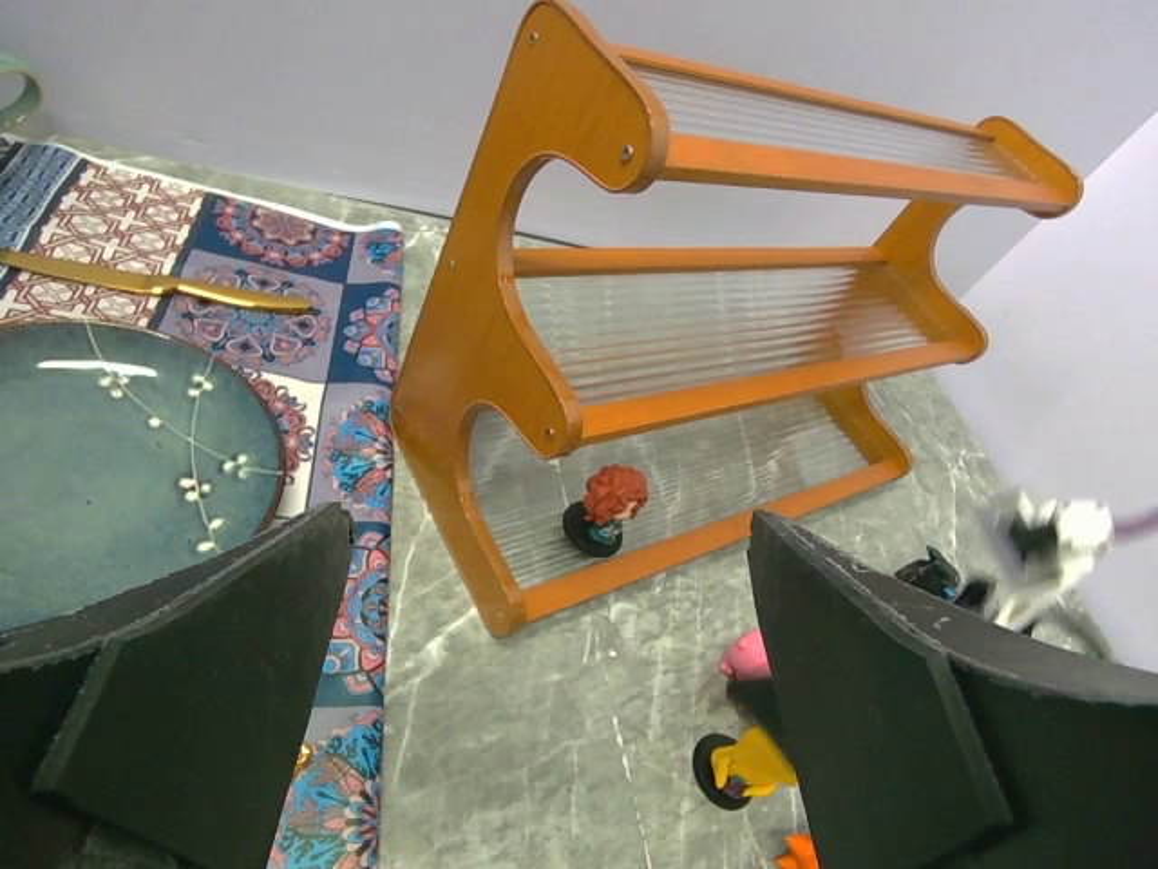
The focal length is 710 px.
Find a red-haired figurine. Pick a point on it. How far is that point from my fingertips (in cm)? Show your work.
Where the fingertips would meet: pixel (548, 523), depth ≈ 14.9 cm
Red-haired figurine: pixel (617, 489), depth ≈ 47.2 cm
Forward = object depth − fingertip depth = 47.2 − 14.9 = 32.3 cm
Right of the fingertips ≈ 3.3 cm
Down from the fingertips ≈ 1.6 cm
Distance = √(forward² + right² + down²) = √(32.3² + 3.3² + 1.6²) = 32.5 cm
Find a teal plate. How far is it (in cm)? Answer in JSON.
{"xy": [142, 462], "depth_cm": 41.7}
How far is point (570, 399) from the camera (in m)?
0.36
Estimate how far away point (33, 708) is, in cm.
6.3
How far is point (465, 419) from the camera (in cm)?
43.4
